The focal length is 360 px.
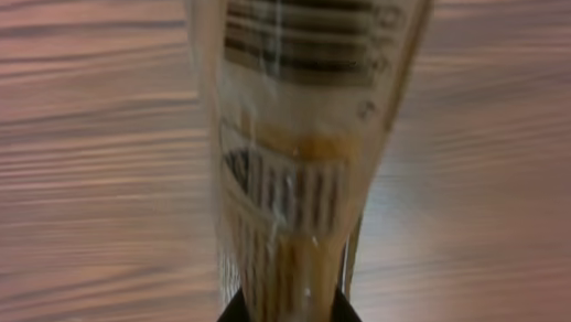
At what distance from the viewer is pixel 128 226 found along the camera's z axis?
0.588 ft

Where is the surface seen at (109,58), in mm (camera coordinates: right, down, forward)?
(-66, -38, 135)

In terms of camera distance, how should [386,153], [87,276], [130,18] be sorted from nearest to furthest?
1. [130,18]
2. [386,153]
3. [87,276]

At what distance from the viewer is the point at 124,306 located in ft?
0.700

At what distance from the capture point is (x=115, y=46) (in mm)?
133

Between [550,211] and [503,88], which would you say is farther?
[550,211]

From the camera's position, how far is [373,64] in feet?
0.431

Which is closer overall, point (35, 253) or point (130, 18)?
point (130, 18)

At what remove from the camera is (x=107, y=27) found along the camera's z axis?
129 mm

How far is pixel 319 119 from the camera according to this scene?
0.135 meters

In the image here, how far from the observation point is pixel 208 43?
0.435 feet

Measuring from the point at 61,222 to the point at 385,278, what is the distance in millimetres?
170

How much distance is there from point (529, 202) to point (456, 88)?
0.225 ft

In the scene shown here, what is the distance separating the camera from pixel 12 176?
16.7 centimetres

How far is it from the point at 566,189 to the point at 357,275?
10.3 centimetres

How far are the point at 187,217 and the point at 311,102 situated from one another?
8.6cm

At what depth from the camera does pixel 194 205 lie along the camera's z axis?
17.0cm

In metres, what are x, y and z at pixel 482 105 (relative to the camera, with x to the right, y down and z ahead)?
(0.076, -0.021, 0.136)

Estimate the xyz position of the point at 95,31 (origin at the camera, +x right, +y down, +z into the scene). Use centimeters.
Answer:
(-6.9, -4.7, 13.0)

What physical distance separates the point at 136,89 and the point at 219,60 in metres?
0.036

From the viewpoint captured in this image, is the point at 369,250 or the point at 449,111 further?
the point at 369,250

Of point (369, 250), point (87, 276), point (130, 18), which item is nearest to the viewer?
point (130, 18)

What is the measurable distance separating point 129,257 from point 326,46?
0.149m
